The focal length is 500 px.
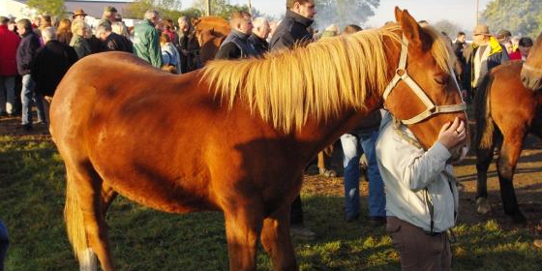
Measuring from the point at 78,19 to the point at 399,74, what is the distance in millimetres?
7374

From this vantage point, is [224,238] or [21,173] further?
[21,173]

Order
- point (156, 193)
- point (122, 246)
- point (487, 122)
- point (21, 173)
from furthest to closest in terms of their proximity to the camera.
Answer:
point (21, 173), point (487, 122), point (122, 246), point (156, 193)

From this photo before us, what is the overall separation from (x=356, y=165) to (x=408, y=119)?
2949 mm

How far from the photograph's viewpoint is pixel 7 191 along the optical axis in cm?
657

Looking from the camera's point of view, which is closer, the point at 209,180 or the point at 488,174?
the point at 209,180

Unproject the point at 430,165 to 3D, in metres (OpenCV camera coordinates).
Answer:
(0.78, 0.14, 2.43)

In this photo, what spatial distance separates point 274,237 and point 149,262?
5.63 feet

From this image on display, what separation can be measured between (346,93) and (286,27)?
223cm

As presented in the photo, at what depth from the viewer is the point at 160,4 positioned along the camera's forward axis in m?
47.0

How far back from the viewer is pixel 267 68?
283 cm

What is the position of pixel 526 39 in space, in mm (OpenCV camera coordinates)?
(6976, -2635, 13610)

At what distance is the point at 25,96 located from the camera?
8803mm

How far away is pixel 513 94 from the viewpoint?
539 centimetres

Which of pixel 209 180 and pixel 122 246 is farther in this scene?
pixel 122 246

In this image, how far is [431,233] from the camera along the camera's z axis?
267cm

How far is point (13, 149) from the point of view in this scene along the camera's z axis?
304 inches

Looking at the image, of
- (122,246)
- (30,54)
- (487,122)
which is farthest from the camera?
(30,54)

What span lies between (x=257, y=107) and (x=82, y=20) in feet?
22.3

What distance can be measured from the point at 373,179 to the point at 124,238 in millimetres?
2618

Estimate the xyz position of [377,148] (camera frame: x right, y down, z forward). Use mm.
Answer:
(599, 73, 2786)

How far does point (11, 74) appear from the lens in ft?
32.7

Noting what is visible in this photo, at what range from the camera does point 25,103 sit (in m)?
8.83
